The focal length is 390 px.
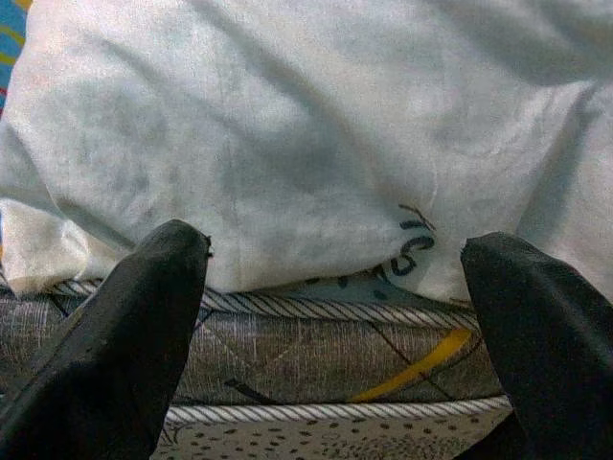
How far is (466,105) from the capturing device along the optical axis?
0.409 ft

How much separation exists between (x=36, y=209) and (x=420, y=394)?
20.9cm

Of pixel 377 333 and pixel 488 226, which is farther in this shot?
pixel 377 333

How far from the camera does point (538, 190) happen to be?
0.135 metres

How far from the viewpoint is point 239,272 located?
15.3 cm

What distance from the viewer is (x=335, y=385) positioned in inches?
7.98

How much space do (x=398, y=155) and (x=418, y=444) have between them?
19.9 centimetres

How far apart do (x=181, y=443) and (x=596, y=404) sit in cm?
22.3

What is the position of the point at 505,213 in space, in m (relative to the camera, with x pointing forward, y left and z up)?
(0.138, -0.071, 0.005)

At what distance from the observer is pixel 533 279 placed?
0.240 ft

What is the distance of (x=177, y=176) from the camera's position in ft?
0.454

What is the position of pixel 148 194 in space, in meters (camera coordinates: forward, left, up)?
(0.141, 0.056, 0.012)

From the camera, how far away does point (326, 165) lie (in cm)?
13.5

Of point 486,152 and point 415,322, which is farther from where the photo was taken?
point 415,322

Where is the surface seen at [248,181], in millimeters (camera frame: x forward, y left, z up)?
(138, 20, 16)

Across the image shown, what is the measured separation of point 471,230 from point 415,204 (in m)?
0.023

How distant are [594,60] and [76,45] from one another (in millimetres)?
169

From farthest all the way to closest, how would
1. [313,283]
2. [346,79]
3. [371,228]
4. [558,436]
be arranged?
1. [313,283]
2. [371,228]
3. [346,79]
4. [558,436]

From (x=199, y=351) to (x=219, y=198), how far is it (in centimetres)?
8.4

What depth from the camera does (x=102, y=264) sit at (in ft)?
0.526

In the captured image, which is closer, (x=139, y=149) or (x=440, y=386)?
(x=139, y=149)

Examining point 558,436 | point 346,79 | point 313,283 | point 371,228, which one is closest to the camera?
point 558,436

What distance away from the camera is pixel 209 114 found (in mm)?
130
